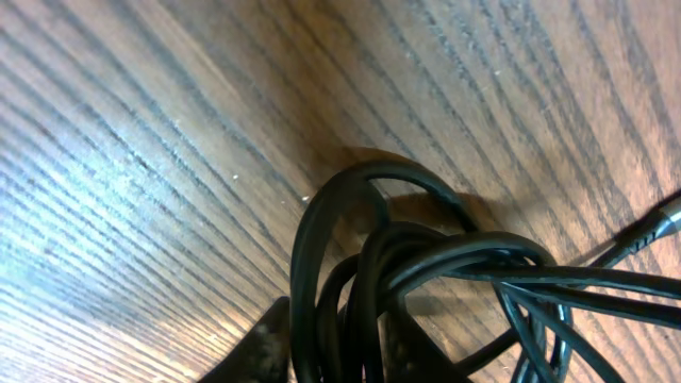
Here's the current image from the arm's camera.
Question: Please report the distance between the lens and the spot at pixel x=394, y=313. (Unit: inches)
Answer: 3.3 inches

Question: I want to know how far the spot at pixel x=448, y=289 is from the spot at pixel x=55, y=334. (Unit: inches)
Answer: 5.2 inches

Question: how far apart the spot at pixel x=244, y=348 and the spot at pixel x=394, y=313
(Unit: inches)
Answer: 1.4 inches

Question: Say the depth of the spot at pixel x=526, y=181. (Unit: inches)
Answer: 4.1 inches

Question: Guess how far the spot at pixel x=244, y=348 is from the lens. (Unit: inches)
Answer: 2.5 inches

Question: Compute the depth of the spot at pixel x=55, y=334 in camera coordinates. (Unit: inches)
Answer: 4.3 inches

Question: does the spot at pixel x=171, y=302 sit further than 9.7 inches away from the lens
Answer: nope

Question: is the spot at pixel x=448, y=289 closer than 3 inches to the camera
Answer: nope

